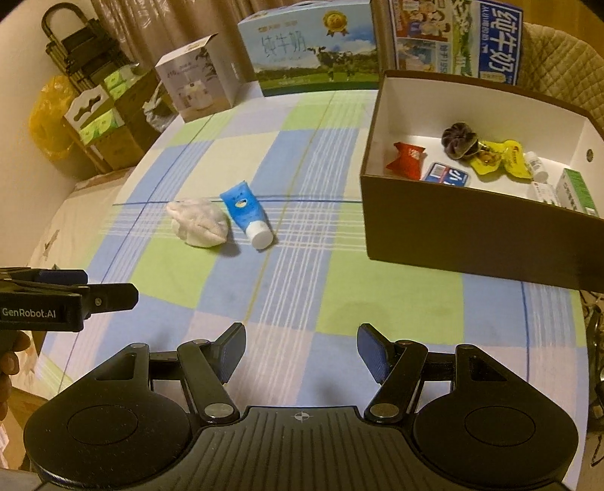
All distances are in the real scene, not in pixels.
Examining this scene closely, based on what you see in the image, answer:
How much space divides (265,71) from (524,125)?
0.522 m

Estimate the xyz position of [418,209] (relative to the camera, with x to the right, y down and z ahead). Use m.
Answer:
(0.096, -0.043, 0.215)

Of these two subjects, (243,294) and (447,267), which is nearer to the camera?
(447,267)

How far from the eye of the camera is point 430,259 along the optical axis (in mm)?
266

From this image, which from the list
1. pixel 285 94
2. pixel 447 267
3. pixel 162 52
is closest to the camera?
pixel 447 267

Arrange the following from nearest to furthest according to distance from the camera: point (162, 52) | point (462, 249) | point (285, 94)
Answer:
point (462, 249) → point (285, 94) → point (162, 52)

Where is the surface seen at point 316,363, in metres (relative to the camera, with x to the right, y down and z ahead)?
(0.015, 0.096, 0.255)

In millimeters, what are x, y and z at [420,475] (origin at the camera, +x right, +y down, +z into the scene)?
(22, 39, 37)

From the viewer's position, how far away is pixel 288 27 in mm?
417

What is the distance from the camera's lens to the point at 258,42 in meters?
0.459

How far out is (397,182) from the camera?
0.199 m

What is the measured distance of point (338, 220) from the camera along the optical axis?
1.130 ft

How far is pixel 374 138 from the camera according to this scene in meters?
0.251

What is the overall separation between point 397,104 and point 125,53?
6.641 feet

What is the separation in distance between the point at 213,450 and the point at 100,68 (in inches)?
84.69

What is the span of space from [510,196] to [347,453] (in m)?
0.208

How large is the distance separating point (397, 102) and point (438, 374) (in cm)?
40.1

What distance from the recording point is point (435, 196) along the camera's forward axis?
196mm

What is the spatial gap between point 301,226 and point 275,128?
25.6 centimetres

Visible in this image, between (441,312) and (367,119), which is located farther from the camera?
(367,119)

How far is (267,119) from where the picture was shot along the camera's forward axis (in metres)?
0.520

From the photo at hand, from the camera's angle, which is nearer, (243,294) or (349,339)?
(349,339)

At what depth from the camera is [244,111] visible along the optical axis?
22.29 inches
